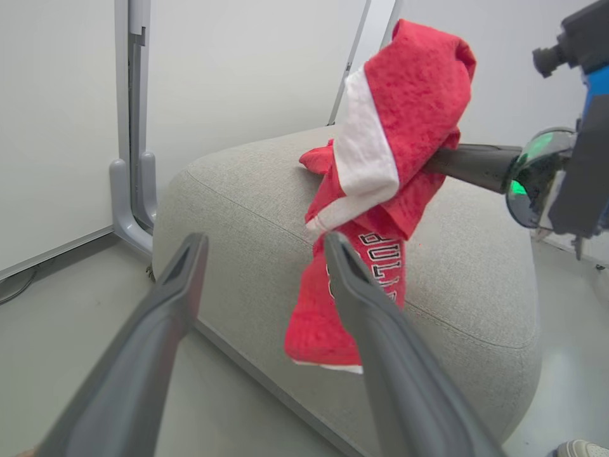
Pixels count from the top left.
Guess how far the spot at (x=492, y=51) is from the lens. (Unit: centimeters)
It's 109.6 centimeters away.

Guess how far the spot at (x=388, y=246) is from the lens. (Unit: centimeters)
It's 23.1 centimeters away.

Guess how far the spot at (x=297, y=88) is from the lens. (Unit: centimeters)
It's 112.5 centimeters away.

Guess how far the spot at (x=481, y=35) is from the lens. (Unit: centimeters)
It's 109.6 centimeters away.

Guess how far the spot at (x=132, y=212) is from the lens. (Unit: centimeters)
It's 74.0 centimeters away.

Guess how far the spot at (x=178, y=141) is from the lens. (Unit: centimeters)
It's 75.3 centimeters away.

